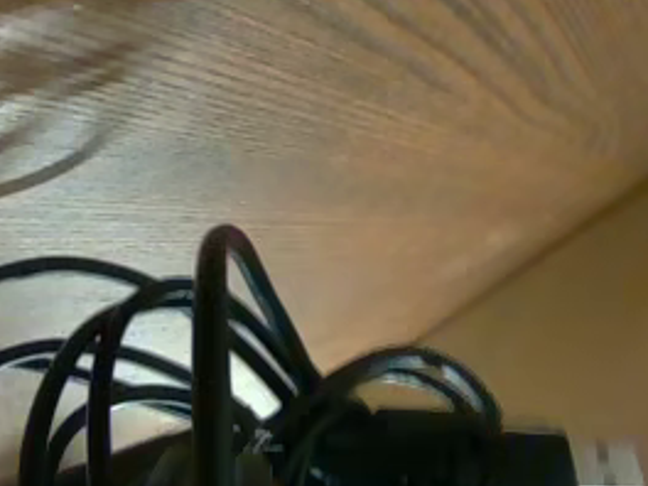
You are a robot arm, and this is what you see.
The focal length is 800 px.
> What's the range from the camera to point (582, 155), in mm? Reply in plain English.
It's 457 millimetres away.
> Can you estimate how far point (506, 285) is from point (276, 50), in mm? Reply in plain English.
It's about 713 millimetres.
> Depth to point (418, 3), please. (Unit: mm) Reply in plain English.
It's 184 millimetres away.
